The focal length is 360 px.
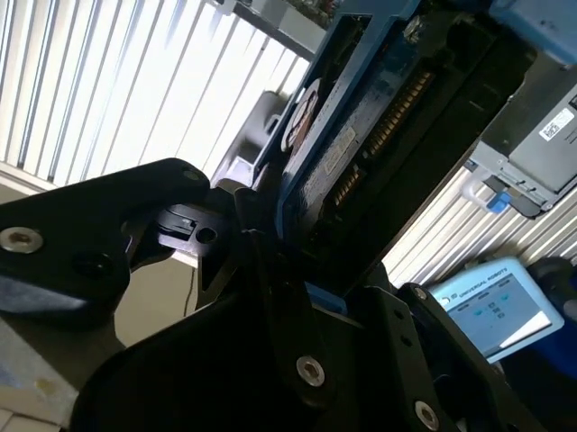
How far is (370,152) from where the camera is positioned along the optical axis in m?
0.095

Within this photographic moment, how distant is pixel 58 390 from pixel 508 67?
0.109 metres

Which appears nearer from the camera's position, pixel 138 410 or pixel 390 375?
pixel 138 410

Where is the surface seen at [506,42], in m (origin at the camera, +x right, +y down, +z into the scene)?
(0.048, -0.038, 0.078)

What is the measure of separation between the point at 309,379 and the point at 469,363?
0.056 m

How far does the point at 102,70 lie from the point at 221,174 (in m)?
0.188

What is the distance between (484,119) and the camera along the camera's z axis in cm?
8.4

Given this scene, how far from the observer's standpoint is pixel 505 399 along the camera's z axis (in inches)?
3.48

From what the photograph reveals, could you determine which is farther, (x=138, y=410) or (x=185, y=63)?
(x=185, y=63)

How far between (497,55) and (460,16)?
1.2 centimetres

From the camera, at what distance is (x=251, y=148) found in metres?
0.465

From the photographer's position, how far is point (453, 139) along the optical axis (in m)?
0.087

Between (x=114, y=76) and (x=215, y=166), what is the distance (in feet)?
0.532

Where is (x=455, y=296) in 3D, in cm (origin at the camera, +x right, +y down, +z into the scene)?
(26.6, 13.0, 56.0)

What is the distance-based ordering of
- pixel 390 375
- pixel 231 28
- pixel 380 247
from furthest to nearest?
pixel 231 28 > pixel 380 247 > pixel 390 375

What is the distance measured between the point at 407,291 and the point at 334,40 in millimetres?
106

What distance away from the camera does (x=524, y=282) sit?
21.71 inches

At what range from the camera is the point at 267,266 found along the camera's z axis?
8.8cm

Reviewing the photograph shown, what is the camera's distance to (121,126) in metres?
0.462

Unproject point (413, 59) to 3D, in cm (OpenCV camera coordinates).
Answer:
(3.1, -3.8, 8.7)

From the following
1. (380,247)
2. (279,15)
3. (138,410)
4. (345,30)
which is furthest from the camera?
(279,15)

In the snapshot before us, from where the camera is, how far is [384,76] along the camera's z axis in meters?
0.097

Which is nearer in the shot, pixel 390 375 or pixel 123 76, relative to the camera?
pixel 390 375
